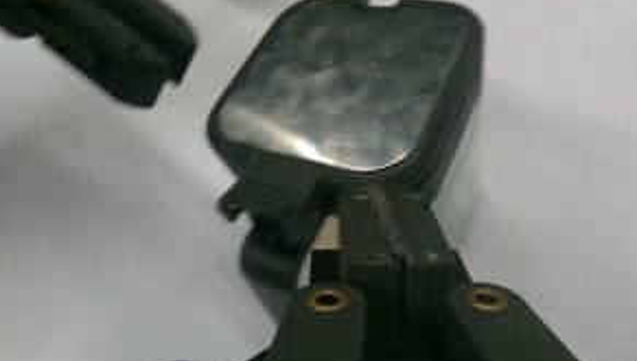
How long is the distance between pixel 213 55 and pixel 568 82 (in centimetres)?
21.5

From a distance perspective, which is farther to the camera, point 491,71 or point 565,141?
point 491,71

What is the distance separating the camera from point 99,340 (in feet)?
0.719

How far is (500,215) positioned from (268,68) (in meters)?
0.111

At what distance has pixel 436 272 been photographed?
7.5 cm

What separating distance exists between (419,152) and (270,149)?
0.143 feet

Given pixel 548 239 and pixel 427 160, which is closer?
pixel 427 160

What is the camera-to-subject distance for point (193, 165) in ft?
0.874

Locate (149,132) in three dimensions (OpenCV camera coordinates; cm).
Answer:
(-10.2, -2.9, 29.5)

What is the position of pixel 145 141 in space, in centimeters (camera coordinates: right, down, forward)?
(-10.3, -2.3, 29.1)

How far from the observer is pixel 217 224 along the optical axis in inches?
9.33

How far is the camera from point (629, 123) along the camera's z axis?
199 millimetres

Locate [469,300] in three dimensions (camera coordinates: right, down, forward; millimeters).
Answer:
(23, 18, 70)

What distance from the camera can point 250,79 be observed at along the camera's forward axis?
15.2 cm

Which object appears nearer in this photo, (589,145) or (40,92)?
(589,145)

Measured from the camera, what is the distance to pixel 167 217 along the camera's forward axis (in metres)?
0.250

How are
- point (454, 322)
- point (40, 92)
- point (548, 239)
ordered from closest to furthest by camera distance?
point (454, 322) → point (548, 239) → point (40, 92)

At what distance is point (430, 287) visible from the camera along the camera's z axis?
2.98 inches

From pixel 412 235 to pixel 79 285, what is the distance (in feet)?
0.704

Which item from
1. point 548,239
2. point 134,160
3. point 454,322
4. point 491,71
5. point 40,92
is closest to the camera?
point 454,322

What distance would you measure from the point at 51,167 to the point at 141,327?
0.145 metres

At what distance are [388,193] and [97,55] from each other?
0.411ft

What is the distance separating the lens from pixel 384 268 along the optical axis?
77 millimetres
